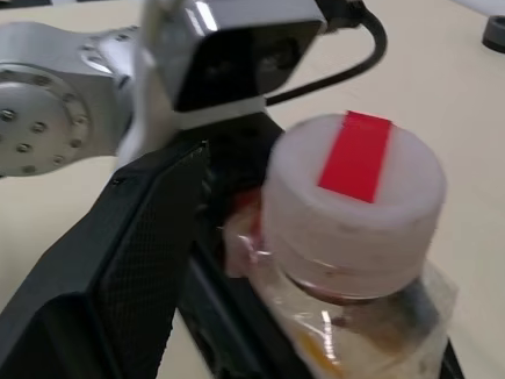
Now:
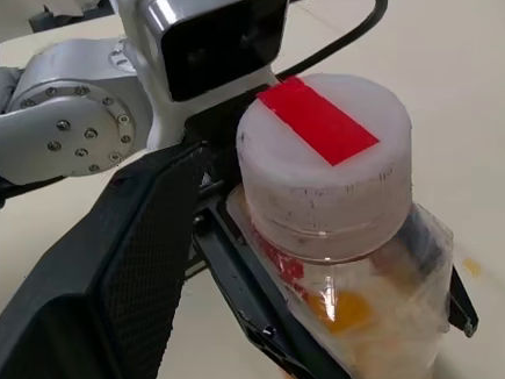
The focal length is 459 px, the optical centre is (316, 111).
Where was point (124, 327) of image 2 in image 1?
on the gripper
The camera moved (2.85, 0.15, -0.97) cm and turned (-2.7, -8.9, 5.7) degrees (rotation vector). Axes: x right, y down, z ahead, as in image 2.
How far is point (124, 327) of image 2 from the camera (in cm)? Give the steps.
Same point in image 1: it moves with the camera, so can't triangulate
Depth by eye: about 6.2 cm
